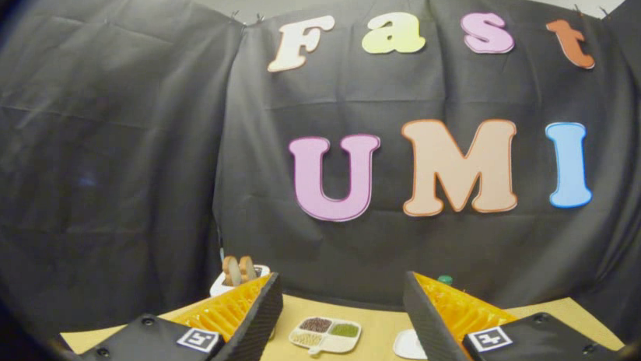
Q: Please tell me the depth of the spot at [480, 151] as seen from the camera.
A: I'd estimate 63.4 centimeters.
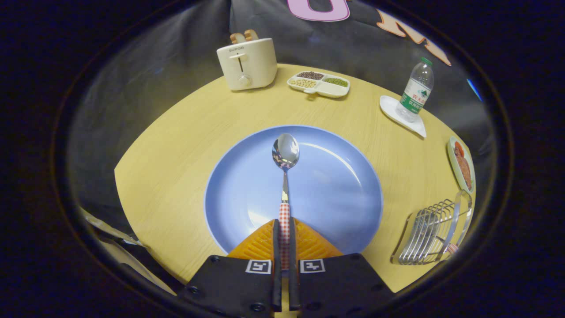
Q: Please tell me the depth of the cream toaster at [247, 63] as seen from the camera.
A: I'd estimate 25.5 centimeters.
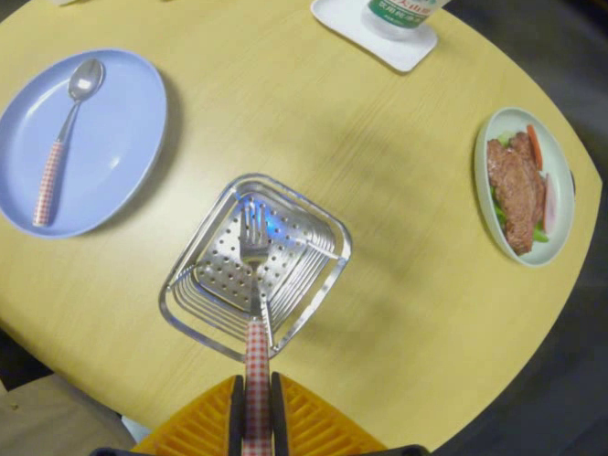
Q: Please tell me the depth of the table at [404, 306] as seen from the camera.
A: I'd estimate 28.9 centimeters.
